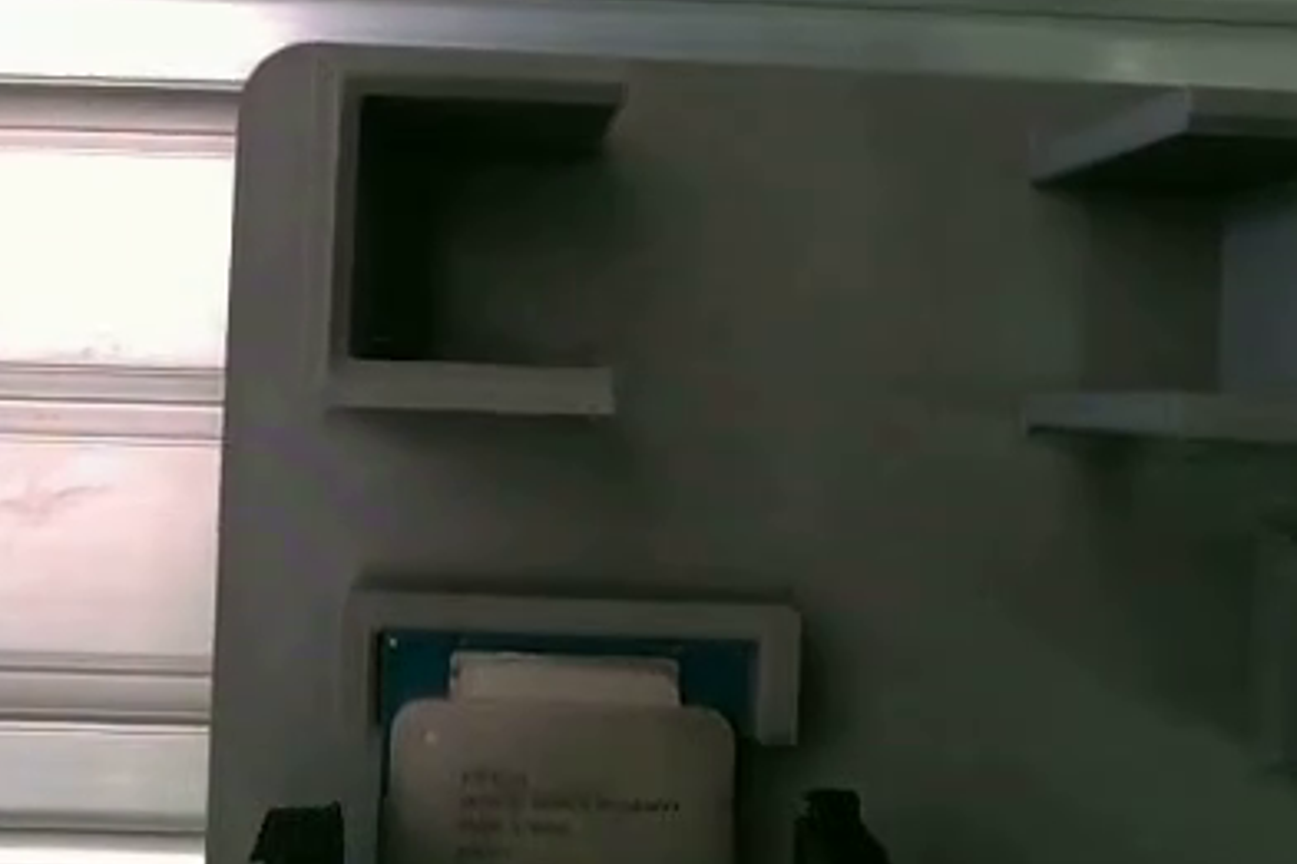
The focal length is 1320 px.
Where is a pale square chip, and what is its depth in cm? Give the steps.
Position in the image: (557, 832)
Endpoints: (386, 854), (733, 863)
Size in the image = sqrt((733 - 386)^2 + (863 - 854)^2) = 347 px
Physical size ≈ 4.3 cm
Depth = focal length * physical size / size in the image = 1320 * 4.3 / 347 = 16.4 cm
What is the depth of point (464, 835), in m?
0.159
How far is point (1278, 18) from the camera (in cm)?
18.8
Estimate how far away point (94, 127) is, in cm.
18.5
